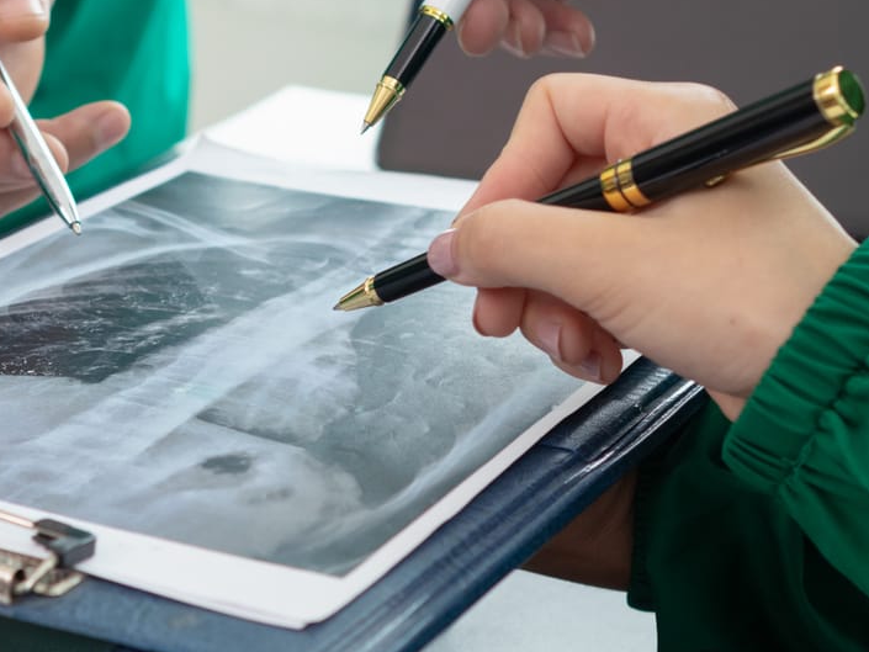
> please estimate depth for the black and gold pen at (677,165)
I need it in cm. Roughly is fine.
69 centimetres
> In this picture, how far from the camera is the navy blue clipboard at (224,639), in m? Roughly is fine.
0.61 metres
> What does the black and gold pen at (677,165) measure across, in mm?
14 millimetres
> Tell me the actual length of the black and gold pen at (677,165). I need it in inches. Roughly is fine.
6 inches
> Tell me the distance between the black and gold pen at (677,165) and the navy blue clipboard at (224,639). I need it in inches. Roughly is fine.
7 inches
